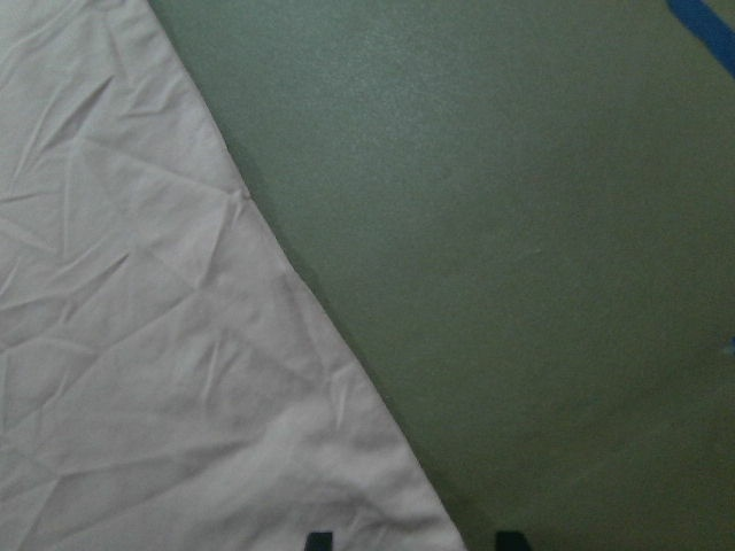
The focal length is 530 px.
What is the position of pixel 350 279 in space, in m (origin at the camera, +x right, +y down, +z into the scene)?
(-0.006, 0.002, 0.177)

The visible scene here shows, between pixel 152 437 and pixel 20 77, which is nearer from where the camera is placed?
pixel 152 437

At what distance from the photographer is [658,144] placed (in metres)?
0.170

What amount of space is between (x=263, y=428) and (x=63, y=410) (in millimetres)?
73

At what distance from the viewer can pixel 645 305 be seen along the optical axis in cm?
15.9

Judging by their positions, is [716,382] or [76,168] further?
[76,168]

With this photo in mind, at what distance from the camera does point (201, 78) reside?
0.679ft

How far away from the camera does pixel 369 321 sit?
172 mm

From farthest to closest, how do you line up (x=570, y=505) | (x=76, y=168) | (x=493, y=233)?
(x=76, y=168), (x=493, y=233), (x=570, y=505)

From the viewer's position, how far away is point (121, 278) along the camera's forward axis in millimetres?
191

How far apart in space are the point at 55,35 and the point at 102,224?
0.308 ft

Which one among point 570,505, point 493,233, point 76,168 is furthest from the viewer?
point 76,168

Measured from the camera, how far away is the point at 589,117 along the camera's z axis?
0.176 metres

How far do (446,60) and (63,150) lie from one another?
0.152 meters

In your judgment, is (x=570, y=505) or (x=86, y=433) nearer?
(x=570, y=505)

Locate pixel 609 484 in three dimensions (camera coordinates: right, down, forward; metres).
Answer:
(0.068, 0.060, 0.149)

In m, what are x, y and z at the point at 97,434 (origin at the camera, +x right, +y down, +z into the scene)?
(-0.092, 0.054, 0.179)

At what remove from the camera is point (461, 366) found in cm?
16.4

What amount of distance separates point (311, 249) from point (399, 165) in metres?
0.042

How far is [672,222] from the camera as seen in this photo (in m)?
0.163

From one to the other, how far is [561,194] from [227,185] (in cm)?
11.6

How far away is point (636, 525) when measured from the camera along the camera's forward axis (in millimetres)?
146

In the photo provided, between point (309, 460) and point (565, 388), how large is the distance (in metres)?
0.081
